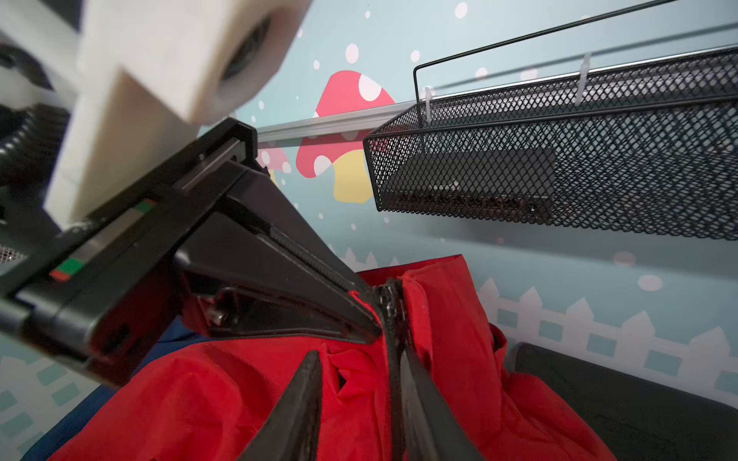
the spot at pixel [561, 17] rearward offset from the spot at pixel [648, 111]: 14.5 cm
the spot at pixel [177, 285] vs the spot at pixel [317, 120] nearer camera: the spot at pixel [177, 285]
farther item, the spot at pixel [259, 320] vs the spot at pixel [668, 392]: the spot at pixel [668, 392]
